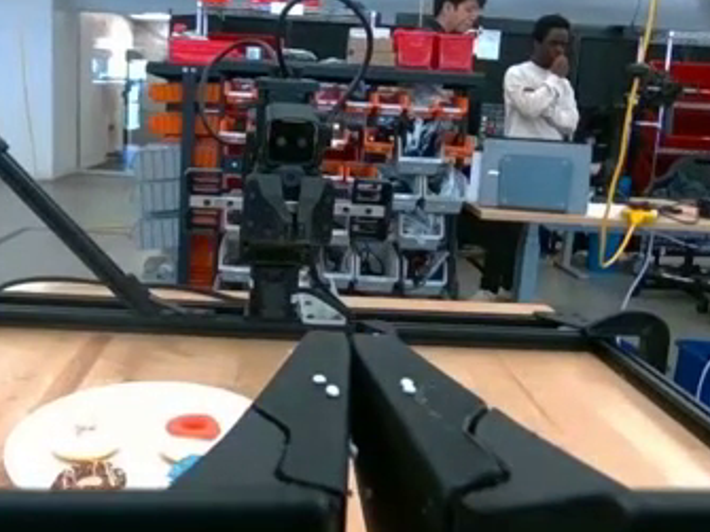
Question: I'm wondering how far the point at (28,287) is from the point at (174,253). In m, please.
Answer: 1.74 m.

Question: Distance of the point at (28,287) from the lens (m)?
Answer: 0.82 m.

Question: Find how much deeper the point at (505,5) is than the point at (174,253) in this image. In m, please.
Answer: 2.31 m.

Question: farther from camera: the point at (60,113) than the point at (221,13)? Return a boolean.
Answer: True

Question: Quick one: how much further out is the point at (22,5) than the point at (507,244) (m)?
Answer: 2.10 m.

